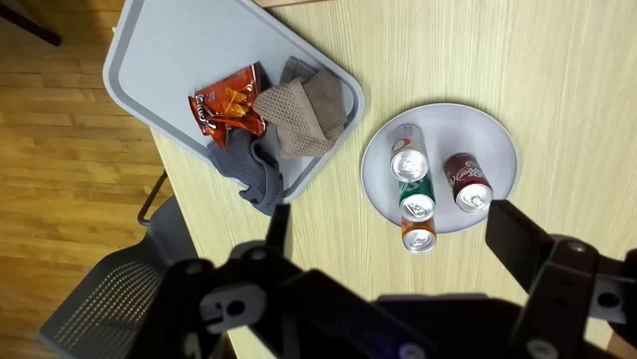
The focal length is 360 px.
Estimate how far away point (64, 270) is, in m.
2.174
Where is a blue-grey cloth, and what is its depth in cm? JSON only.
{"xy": [244, 162], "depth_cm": 61.5}
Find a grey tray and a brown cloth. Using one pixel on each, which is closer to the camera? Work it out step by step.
Grey tray: at (184, 43), depth ≈ 60.9 cm
Brown cloth: at (299, 105), depth ≈ 53.0 cm
Depths: 53.0 < 60.9
Closer to the camera: brown cloth
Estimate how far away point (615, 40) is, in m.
0.509
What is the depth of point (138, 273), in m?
1.152
